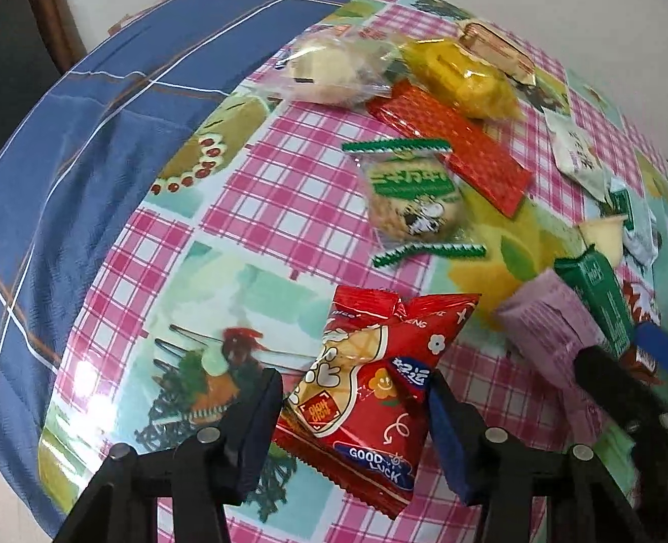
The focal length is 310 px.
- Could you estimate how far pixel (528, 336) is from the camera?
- Roughly 5.1 inches from the viewpoint.
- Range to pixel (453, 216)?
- About 5.9 inches.
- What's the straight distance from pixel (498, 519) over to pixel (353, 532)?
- 4.0 inches
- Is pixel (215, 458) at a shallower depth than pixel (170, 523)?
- Yes.
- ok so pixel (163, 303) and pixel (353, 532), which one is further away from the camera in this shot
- My answer is pixel (163, 303).
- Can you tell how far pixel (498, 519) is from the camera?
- Looks like 1.5 inches.
